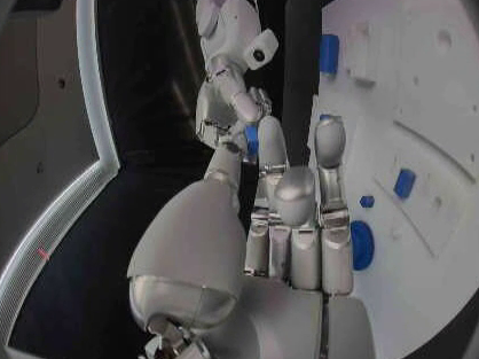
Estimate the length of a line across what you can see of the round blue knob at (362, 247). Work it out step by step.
True size: about 5.8 cm
Opposite edges: (361, 220), (364, 269)
Apparent size = sqrt((364 - 361)^2 + (269 - 220)^2) = 49 px
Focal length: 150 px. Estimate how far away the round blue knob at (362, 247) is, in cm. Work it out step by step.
Depth = focal length * true size / apparent size = 150 * 5.8 / 49 = 17.8 cm
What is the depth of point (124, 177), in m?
1.38
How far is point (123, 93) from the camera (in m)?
1.07
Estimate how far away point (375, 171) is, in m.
0.16
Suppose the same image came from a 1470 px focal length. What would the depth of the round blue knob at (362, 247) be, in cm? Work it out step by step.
Depth = focal length * true size / apparent size = 1470 * 5.8 / 49 = 174.0 cm
